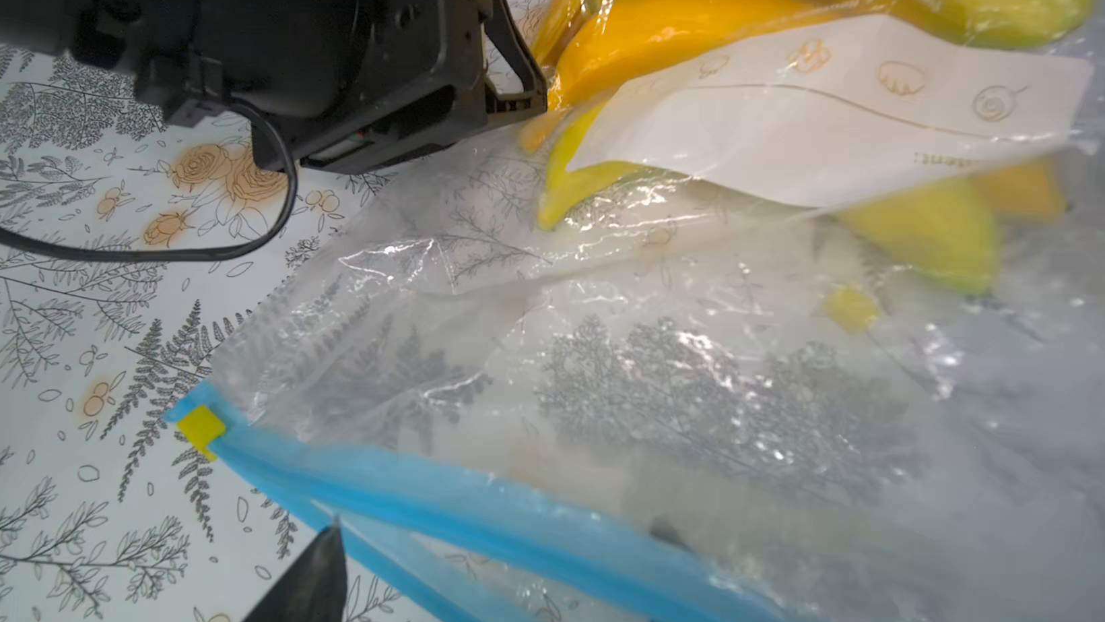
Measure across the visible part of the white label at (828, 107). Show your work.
True span ~ 5.1 cm
Edges: (812, 26), (848, 203)
Apparent span = sqrt((848 - 812)**2 + (203 - 26)**2) = 181 px
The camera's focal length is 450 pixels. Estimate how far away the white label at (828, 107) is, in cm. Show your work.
Depth = focal length * true span / apparent span = 450 * 5.1 / 181 = 12.7 cm
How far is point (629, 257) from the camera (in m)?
0.185
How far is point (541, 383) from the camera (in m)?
0.168
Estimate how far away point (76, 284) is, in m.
0.225
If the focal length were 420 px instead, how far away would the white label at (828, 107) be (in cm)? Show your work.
Depth = focal length * true span / apparent span = 420 * 5.1 / 181 = 11.8 cm
